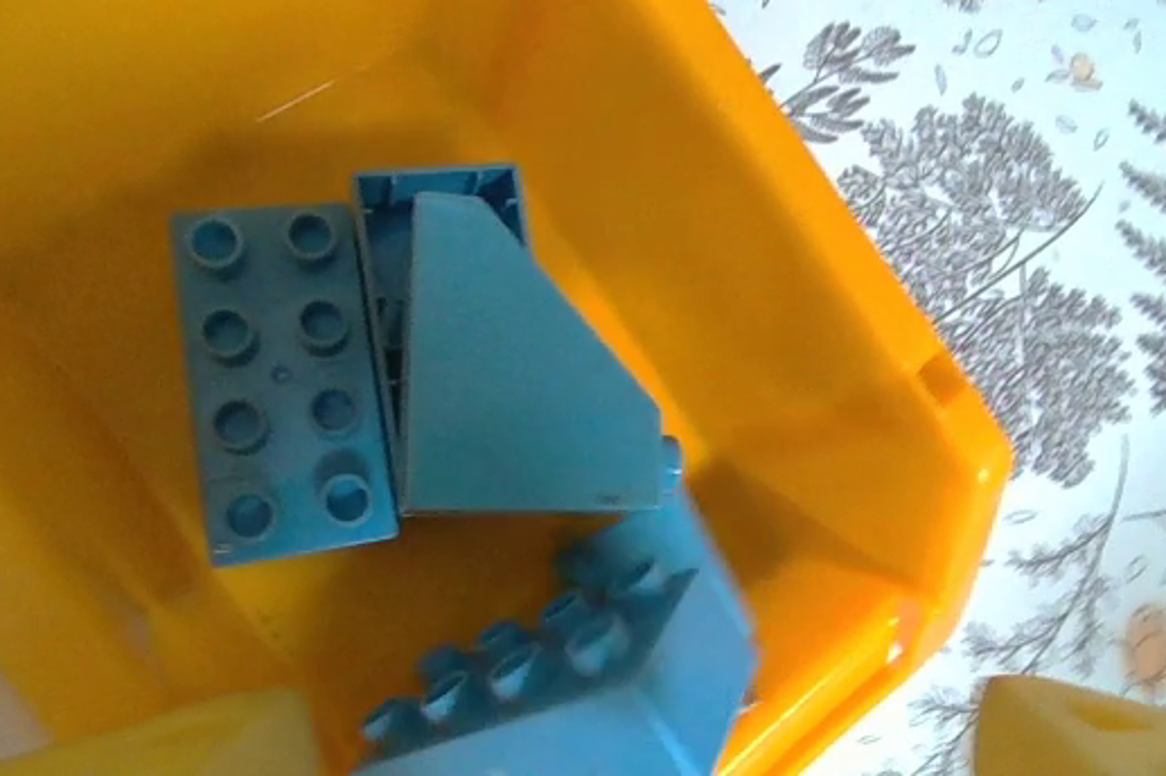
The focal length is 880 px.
Camera directions only: what left/right, up/down and forward/back move takes the blue brick at pixel (x=585, y=718) to the blue lego at pixel (x=289, y=431)?
1. right: 5.3 centimetres; up: 3.9 centimetres; forward: 3.0 centimetres
2. right: 5.3 centimetres; down: 3.9 centimetres; forward: 3.0 centimetres
3. left: 5.3 centimetres; down: 3.9 centimetres; forward: 3.0 centimetres
4. left: 5.3 centimetres; up: 3.9 centimetres; forward: 3.0 centimetres

4. left: 5.3 centimetres; up: 3.9 centimetres; forward: 3.0 centimetres

Is the blue lego at pixel (x=289, y=431) too wide for a parallel gripper with a 6.4 centimetres stroke?
1. No
2. Yes

1. No

